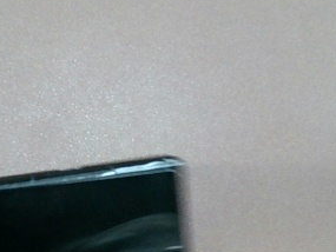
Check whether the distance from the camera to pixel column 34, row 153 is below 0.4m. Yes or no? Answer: Yes
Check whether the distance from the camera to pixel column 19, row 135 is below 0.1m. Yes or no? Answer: No
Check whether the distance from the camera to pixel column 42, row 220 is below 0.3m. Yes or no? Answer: Yes
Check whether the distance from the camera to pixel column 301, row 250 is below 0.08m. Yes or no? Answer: No
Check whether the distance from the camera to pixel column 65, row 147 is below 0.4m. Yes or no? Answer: Yes
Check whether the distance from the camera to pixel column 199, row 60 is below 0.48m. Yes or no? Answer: Yes
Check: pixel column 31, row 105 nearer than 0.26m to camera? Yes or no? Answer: Yes
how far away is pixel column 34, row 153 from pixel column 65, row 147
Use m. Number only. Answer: 0.012
